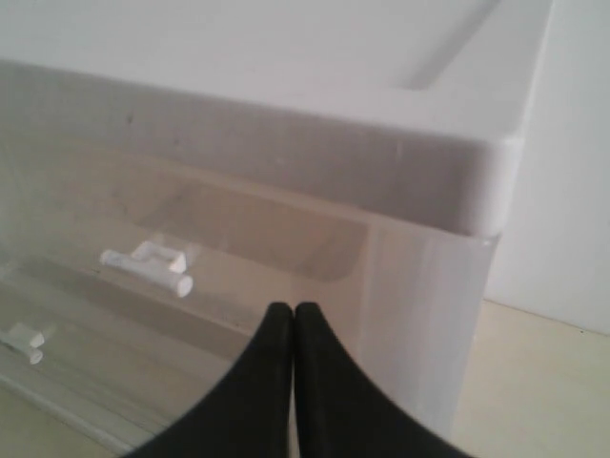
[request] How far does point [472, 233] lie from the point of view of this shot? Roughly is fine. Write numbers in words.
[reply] Seventy-five millimetres.
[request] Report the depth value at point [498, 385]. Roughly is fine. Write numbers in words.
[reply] Two hundred ninety-three millimetres.
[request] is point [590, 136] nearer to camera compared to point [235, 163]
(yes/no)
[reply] No.
